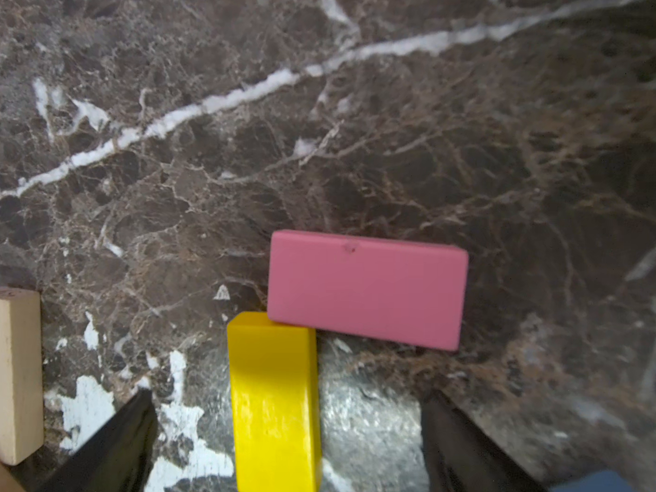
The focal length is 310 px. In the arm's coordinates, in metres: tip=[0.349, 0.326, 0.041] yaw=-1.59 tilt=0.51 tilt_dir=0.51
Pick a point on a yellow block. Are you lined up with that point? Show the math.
Yellow block: pixel (276, 410)
Where the gripper would land: (297, 388)
Error right in the image ≈ -0.008 m
Error up in the image ≈ -0.009 m
Image right, in the arm's axes = (cos(yaw), sin(yaw)) = (cos(-1.59), sin(-1.59)) = (-0.019, -1.000)
Image up, in the arm's axes = (-sin(yaw), cos(yaw)) = (1.000, -0.019)
Move = error right * image right + error up * image up = -0.008 * (-0.019, -1.000) + (-0.009) * (1.000, -0.019) = (-0.009, 0.008) m
New position = tip + move = (0.349, 0.326) + (-0.009, 0.008) = (0.340, 0.334) m
Length of the move = sqrt((-0.009)^2 + 0.008^2) = 0.012 m
Lined up (within 0.02 m)? 0.012 < 0.02, so yes
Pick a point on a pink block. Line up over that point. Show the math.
Pink block: pixel (367, 289)
Where the gripper would land: (297, 388)
Error right in the image ≈ 0.022 m
Error up in the image ≈ 0.033 m
Image right, in the arm's axes = (cos(yaw), sin(yaw)) = (cos(-1.59), sin(-1.59)) = (-0.019, -1.000)
Image up, in the arm's axes = (-sin(yaw), cos(yaw)) = (1.000, -0.019)
Move = error right * image right + error up * image up = 0.022 * (-0.019, -1.000) + 0.033 * (1.000, -0.019) = (0.033, -0.023) m
New position = tip + move = (0.349, 0.326) + (0.033, -0.023) = (0.382, 0.303) m
Length of the move = sqrt(0.033^2 + (-0.023)^2) = 0.040 m
Lined up before the move (within 0.02 m)? 0.040 >= 0.02, so no
